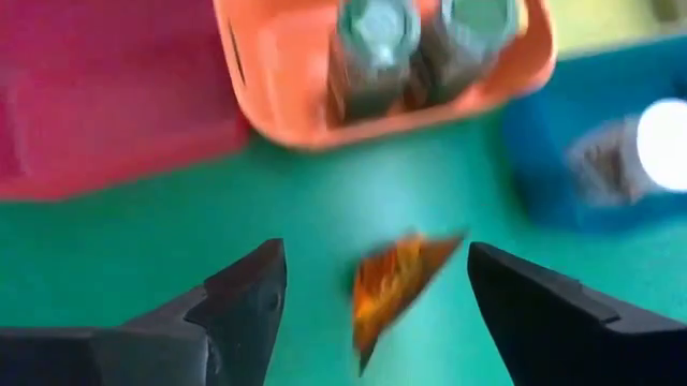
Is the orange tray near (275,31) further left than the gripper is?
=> Yes.
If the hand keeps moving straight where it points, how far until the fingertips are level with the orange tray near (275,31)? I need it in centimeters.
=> The orange tray near (275,31): 21.8 centimeters.
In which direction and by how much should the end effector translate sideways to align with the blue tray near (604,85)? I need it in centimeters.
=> Maybe 21.5 centimeters right.
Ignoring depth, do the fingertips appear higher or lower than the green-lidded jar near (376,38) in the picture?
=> In the picture, the fingertips appear lower than the green-lidded jar near (376,38).
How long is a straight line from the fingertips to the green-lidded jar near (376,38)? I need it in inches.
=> 4.7 inches.
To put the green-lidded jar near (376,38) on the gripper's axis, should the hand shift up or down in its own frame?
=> The gripper should go up.
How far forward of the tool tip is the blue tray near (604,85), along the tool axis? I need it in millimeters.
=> Around 222 millimeters to go.
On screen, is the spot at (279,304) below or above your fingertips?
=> In the image, the spot at (279,304) is below the fingertips.
